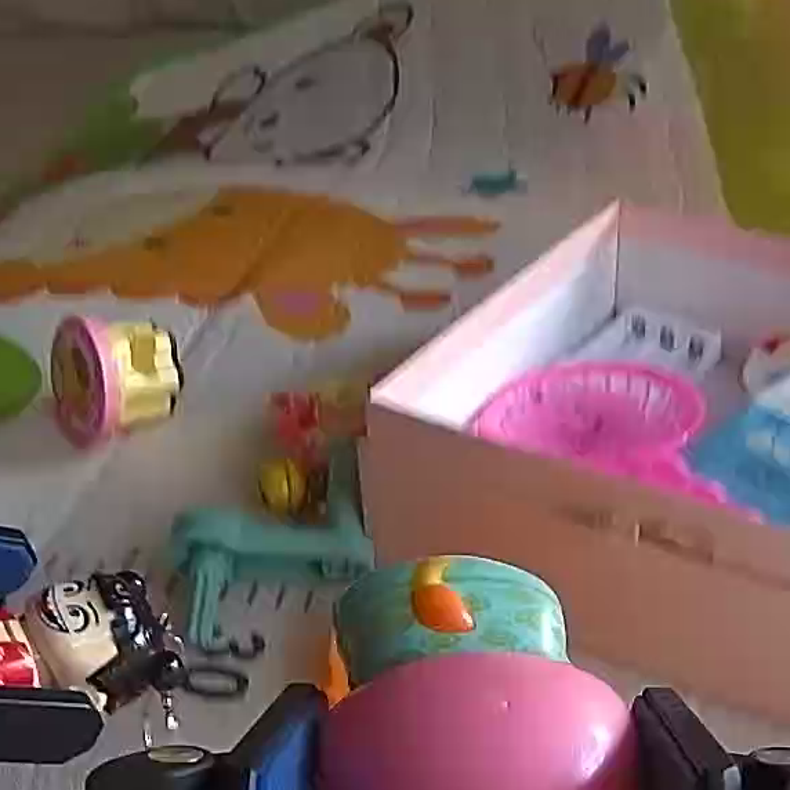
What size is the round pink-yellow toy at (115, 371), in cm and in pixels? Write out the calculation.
Physical span ≈ 4.9 cm
Opposite edges: (115, 321), (115, 439)
Span in the image = 439 - 321 = 118 px
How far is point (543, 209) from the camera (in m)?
0.633
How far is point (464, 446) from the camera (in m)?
0.304
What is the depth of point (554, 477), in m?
0.291
